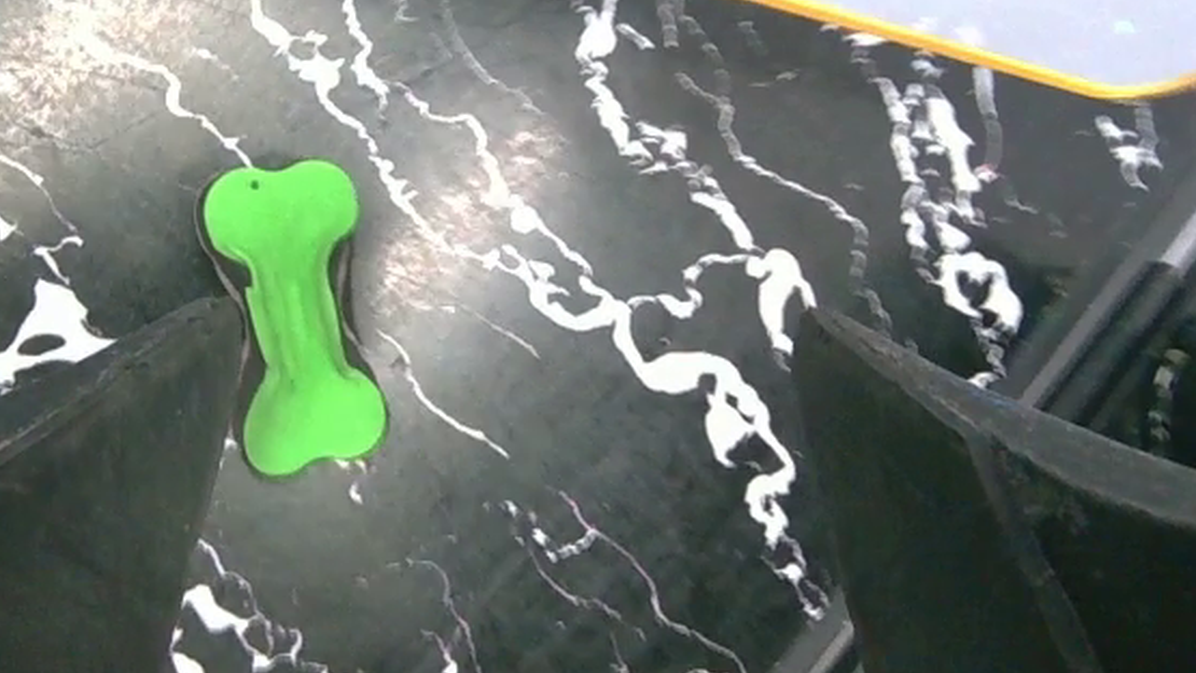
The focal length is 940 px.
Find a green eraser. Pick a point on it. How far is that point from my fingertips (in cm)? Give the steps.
Where the fingertips would meet: at (509, 327), depth ≈ 14.9 cm
Green eraser: at (276, 216), depth ≈ 21.7 cm
Forward = object depth - fingertip depth = 21.7 - 14.9 = 6.8 cm
Right of the fingertips ≈ -5.5 cm
Down from the fingertips ≈ -1.8 cm
Total distance = √(forward² + right² + down²) = √(6.8² + (-5.5)² + (-1.8)²) = 8.9 cm
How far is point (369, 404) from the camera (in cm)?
22.9
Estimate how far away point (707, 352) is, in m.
0.29
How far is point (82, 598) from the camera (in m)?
0.10
